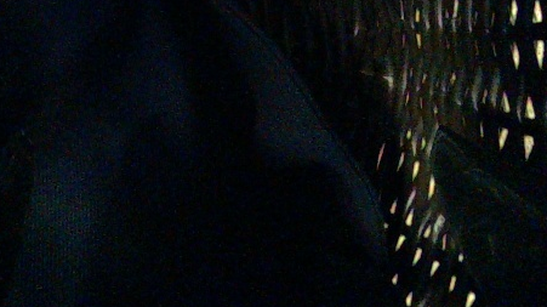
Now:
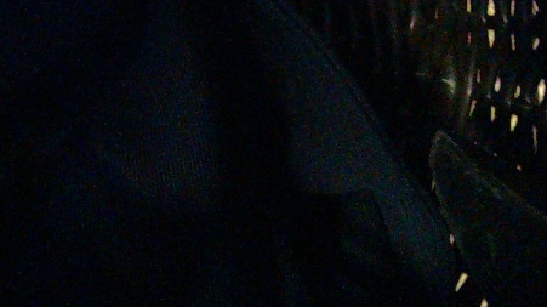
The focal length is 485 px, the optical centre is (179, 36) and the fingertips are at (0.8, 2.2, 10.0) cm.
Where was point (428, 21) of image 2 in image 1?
[369, 28]
